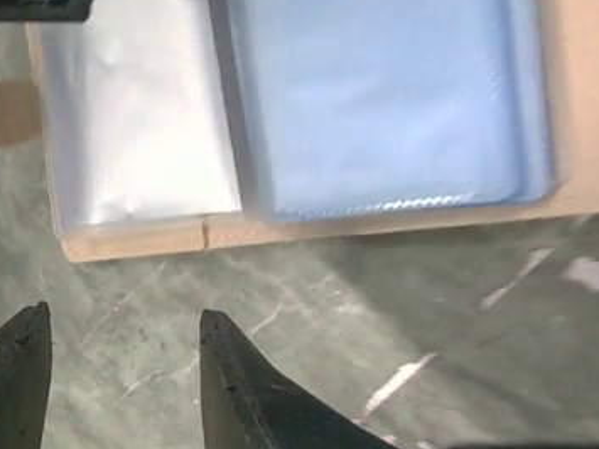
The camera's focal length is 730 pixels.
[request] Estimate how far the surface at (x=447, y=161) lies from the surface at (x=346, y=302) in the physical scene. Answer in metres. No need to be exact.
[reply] Roughly 0.05 m.
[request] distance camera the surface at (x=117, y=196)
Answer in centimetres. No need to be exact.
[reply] It's about 19 cm away.
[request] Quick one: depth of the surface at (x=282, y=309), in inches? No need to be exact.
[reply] That's 8 in.
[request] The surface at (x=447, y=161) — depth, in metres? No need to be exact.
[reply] The camera is 0.15 m from the surface at (x=447, y=161).
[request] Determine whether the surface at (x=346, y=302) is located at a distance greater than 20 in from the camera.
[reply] no
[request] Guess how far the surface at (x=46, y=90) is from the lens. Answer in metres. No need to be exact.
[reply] 0.22 m from the camera.
